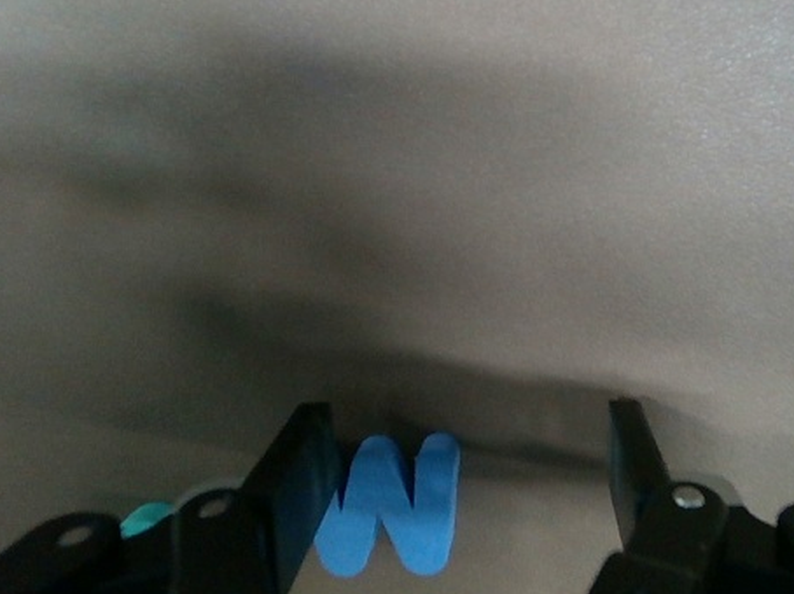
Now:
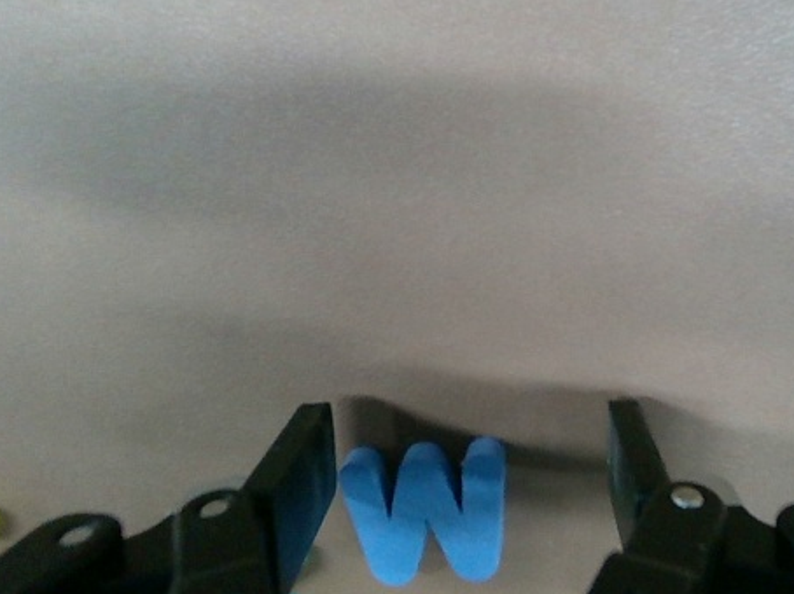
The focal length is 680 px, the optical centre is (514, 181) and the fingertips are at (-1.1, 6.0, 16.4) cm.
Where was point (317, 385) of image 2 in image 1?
[303, 376]
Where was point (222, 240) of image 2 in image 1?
[198, 222]
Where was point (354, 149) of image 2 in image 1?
[325, 138]
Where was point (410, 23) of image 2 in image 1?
[385, 15]
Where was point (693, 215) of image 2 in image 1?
[657, 224]
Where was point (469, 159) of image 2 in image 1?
[439, 156]
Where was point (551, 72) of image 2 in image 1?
[524, 73]
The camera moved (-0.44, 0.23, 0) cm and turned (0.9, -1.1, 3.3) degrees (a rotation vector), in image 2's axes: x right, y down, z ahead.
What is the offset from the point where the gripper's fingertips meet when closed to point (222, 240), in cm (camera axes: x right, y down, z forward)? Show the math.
Same point in image 1: (198, 222)
Lens distortion: small, but there's too little parallax to triangulate reliably
Depth by eye ≈ 15.8 cm
Right of the camera = (x - centre x) × depth / focal length = (222 - 514) × 15.8 / 680 = -6.8 cm
Down from the camera = (y - centre y) × depth / focal length = (240 - 181) × 15.8 / 680 = 1.4 cm
From the fingertips = (right, down, depth) - fingertips = (-6.8, 1.4, 15.8) - (-1.1, 6.0, 16.4) = (-5.7, -4.6, -0.6) cm
Would the fingertips close on that exact spot? no
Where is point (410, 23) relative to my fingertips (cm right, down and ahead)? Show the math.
Same point in image 1: (385, 15)
Lens distortion: small
Corrected for the turn = (385, 15) rotated by (-0.9, 1.1, -3.3) degrees = (390, 34)
Parallax in x = 390 - 410 = -20 px
Pixels from centre = 390 - 514 = -124 px
Depth = (focal length × move right - pixels from centre × move ahead) / parallax = (680 × (-0.44) - (-124) × 0) / (-20) = (-299.2 - 0) / (-20) = -299.2 / (-20) = 15.0 cm
Right of the camera = (x - centre x) × depth / focal length = (410 - 514) × 15.0 / 680 = -2.3 cm
Down from the camera = (y - centre y) × depth / focal length = (23 - 181) × 15.0 / 680 = -3.5 cm
From the fingertips = (right, down, depth) - fingertips = (-2.3, -3.5, 15.0) - (-1.1, 6.0, 16.4) = (-1.2, -9.5, -1.4) cm
Would the fingertips close on that exact spot? no
